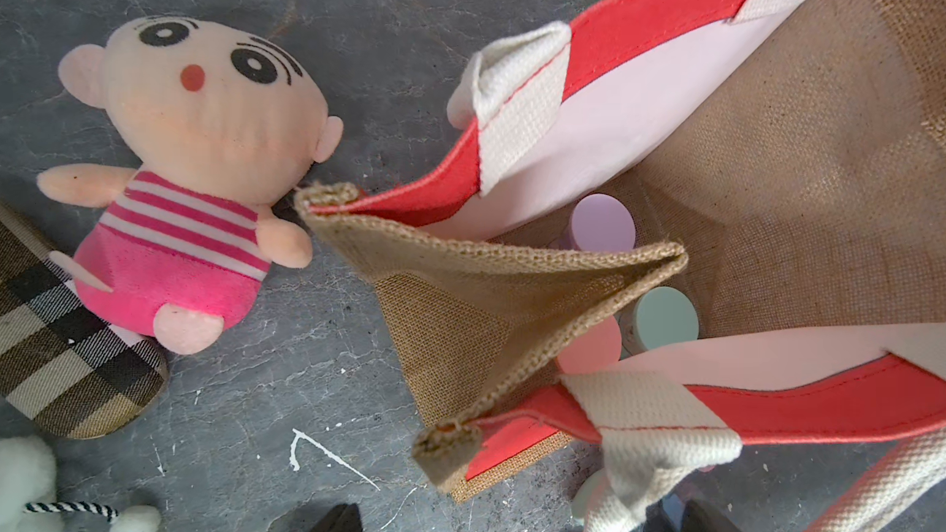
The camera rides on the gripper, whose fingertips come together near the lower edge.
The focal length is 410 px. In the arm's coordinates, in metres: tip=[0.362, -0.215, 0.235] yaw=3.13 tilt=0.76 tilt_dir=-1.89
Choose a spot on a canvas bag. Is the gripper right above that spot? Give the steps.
Canvas bag: at (823, 143)
Where the gripper would land: (440, 449)
Gap right in the image ~ 0.173 m
Gap up in the image ~ 0.149 m
Image right, in the arm's axes = (cos(yaw), sin(yaw)) = (cos(3.13), sin(3.13)) = (-1.000, 0.012)
Image up, in the arm's axes = (-sin(yaw), cos(yaw)) = (-0.012, -1.000)
Move = gap right * image right + gap up * image up = 0.173 * (-1.000, 0.012) + 0.149 * (-0.012, -1.000) = (-0.175, -0.147) m
New position = tip + move = (0.362, -0.215) + (-0.175, -0.147) = (0.187, -0.362) m
Distance to move = sqrt((-0.175)**2 + (-0.147)**2) = 0.229 m
Lined up (within 0.02 m)? 0.229 >= 0.02, so no
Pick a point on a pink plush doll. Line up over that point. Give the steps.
Pink plush doll: at (210, 100)
Where the gripper would land: (440, 449)
Gap right in the image ~ -0.136 m
Gap up in the image ~ 0.175 m
Image right, in the arm's axes = (cos(yaw), sin(yaw)) = (cos(3.13), sin(3.13)) = (-1.000, 0.012)
Image up, in the arm's axes = (-sin(yaw), cos(yaw)) = (-0.012, -1.000)
Move = gap right * image right + gap up * image up = -0.136 * (-1.000, 0.012) + 0.175 * (-0.012, -1.000) = (0.134, -0.177) m
New position = tip + move = (0.362, -0.215) + (0.134, -0.177) = (0.496, -0.392) m
Distance to move = sqrt(0.134**2 + (-0.177)**2) = 0.222 m
Lined up before moving (within 0.02 m)? 0.222 >= 0.02, so no
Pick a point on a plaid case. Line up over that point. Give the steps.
Plaid case: at (79, 373)
Where the gripper would land: (440, 449)
Gap right in the image ~ -0.202 m
Gap up in the image ~ 0.045 m
Image right, in the arm's axes = (cos(yaw), sin(yaw)) = (cos(3.13), sin(3.13)) = (-1.000, 0.012)
Image up, in the arm's axes = (-sin(yaw), cos(yaw)) = (-0.012, -1.000)
Move = gap right * image right + gap up * image up = -0.202 * (-1.000, 0.012) + 0.045 * (-0.012, -1.000) = (0.201, -0.047) m
New position = tip + move = (0.362, -0.215) + (0.201, -0.047) = (0.563, -0.262) m
Distance to move = sqrt(0.201**2 + (-0.047)**2) = 0.206 m
Lined up before moving (within 0.02 m)? 0.206 >= 0.02, so no
